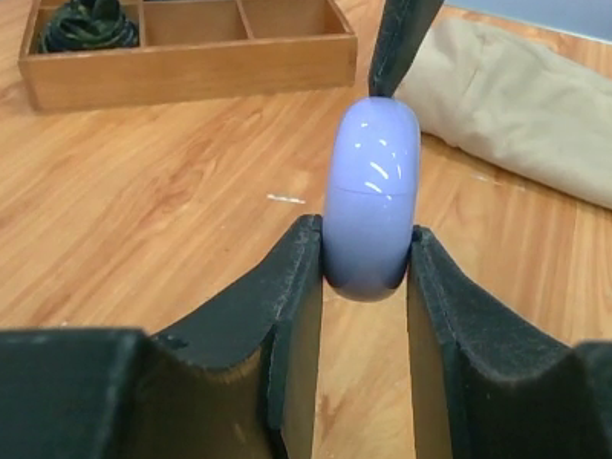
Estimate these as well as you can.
[INFO] object length the rounded lavender plastic charging case at (374, 178): 0.046m
[INFO] the rounded lavender plastic charging case at (374, 178) breadth: 0.019m
[INFO] the rounded lavender plastic charging case at (374, 178) distance from viewpoint: 0.125m
